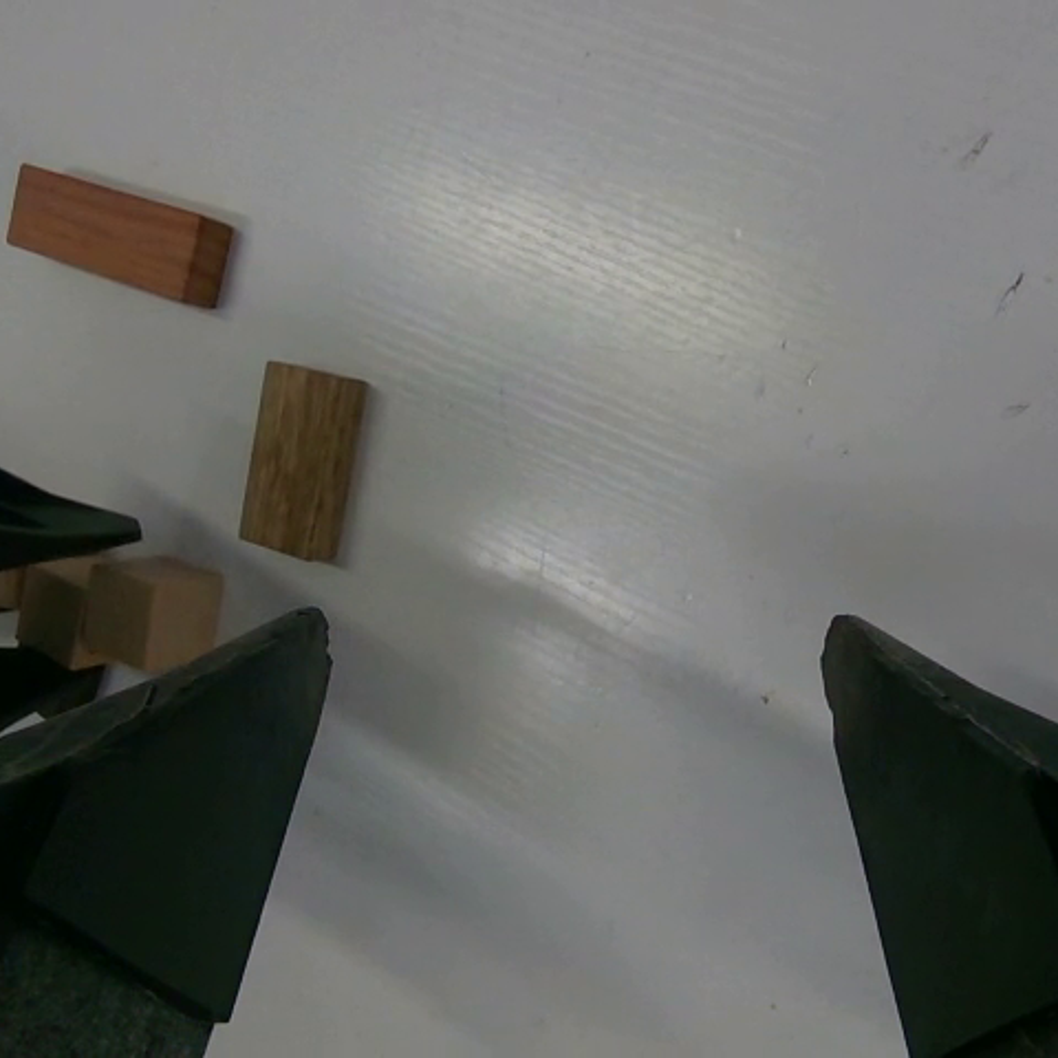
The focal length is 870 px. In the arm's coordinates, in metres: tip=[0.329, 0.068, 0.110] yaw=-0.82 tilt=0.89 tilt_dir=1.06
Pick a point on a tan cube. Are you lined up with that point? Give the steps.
Tan cube: at (153, 611)
Going straight down, the gripper lands at: (714, 578)
Error right in the image ≈ -0.179 m
Error up in the image ≈ -0.014 m
Image right, in the arm's axes = (cos(yaw), sin(yaw)) = (cos(-0.82), sin(-0.82)) = (0.682, -0.731)
Image up, in the arm's axes = (-sin(yaw), cos(yaw)) = (0.731, 0.682)
Move = error right * image right + error up * image up = -0.179 * (0.682, -0.731) + (-0.014) * (0.731, 0.682) = (-0.132, 0.121) m
Target = tip + move = (0.329, 0.068) + (-0.132, 0.121) = (0.197, 0.189) m
Distance to move = sqrt((-0.132)^2 + 0.121^2) = 0.179 m
Lined up (within 0.02 m)? 0.179 >= 0.02, so no
